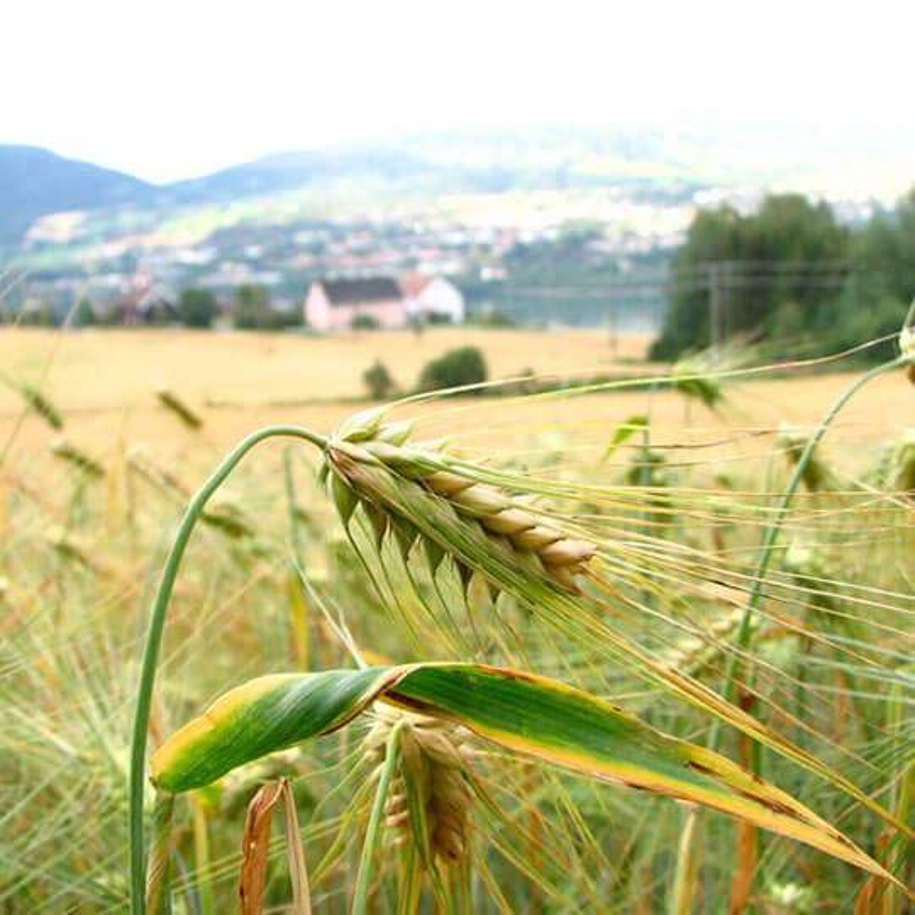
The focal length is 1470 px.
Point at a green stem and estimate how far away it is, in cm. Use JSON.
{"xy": [758, 600], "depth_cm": 39.8}
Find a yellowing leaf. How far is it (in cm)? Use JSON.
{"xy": [499, 720], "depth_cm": 33.9}
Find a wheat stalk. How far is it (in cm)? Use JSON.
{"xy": [444, 509], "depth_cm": 34.8}
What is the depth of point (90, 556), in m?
0.552
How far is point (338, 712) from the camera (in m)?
0.339
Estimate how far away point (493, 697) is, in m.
0.340
